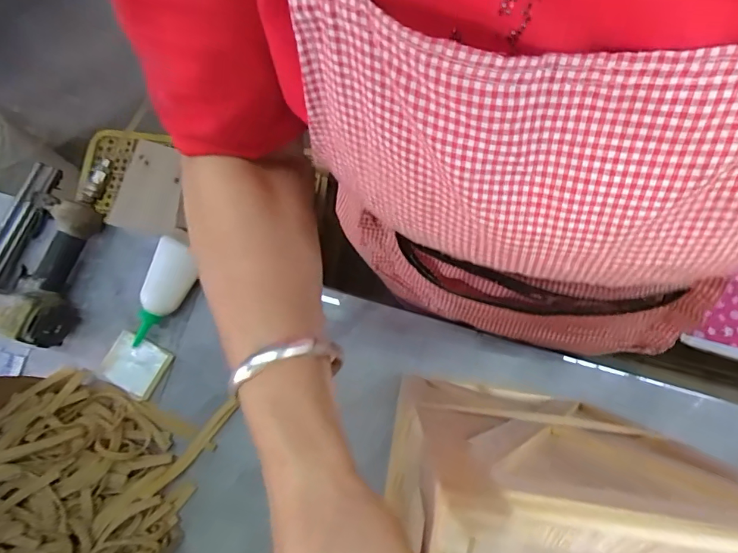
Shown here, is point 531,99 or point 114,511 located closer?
point 531,99

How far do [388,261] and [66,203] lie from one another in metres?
0.47

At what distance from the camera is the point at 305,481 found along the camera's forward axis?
0.19 m

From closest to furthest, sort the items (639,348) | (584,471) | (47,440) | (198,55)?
(198,55)
(584,471)
(639,348)
(47,440)

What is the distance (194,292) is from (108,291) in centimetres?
12.1

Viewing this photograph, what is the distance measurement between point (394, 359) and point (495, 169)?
456 mm

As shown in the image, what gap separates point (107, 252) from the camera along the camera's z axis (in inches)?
26.66

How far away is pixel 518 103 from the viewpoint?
158 mm

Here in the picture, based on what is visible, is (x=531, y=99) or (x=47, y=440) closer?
(x=531, y=99)

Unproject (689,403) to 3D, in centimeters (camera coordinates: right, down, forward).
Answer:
(43.6, 17.2, 57.6)

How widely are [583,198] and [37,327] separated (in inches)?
25.76

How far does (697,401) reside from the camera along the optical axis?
0.57 m

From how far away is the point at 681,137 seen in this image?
5.89 inches

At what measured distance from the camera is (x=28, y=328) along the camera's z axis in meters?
0.59

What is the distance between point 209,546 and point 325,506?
1.647 ft

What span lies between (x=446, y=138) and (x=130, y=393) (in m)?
0.61

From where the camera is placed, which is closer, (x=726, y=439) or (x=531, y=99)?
(x=531, y=99)

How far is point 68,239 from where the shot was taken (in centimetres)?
64.8

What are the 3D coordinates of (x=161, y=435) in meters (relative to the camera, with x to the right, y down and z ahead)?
(-0.268, 0.208, 0.616)

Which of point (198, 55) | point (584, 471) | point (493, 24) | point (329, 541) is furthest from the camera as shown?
point (584, 471)

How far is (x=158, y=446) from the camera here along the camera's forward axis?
0.61 m

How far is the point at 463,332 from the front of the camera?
2.039 feet

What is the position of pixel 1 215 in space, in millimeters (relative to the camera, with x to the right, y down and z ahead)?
(-508, -85, 677)
